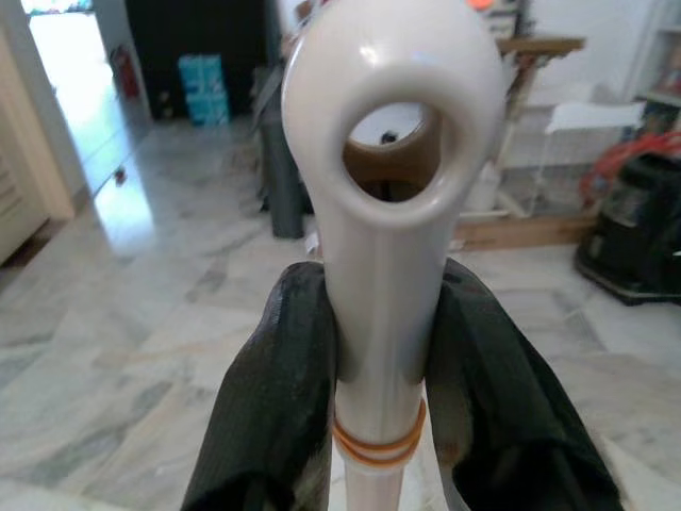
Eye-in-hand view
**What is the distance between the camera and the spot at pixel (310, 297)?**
around 7.7 centimeters

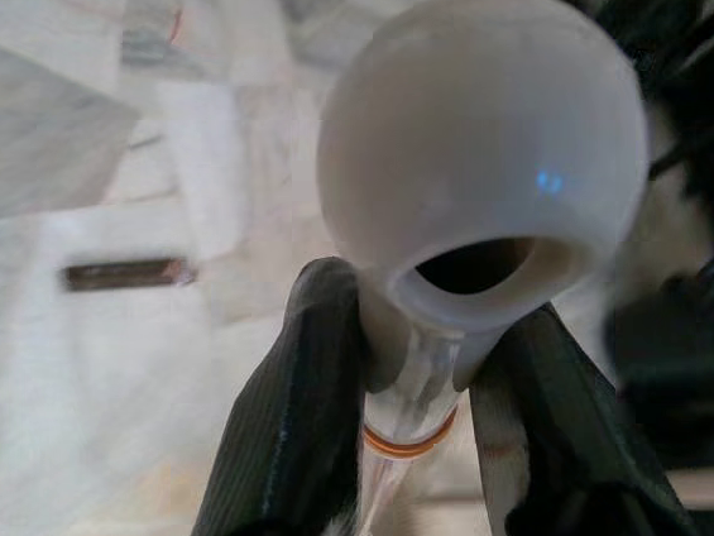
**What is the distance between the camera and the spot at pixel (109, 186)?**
around 86.8 centimeters

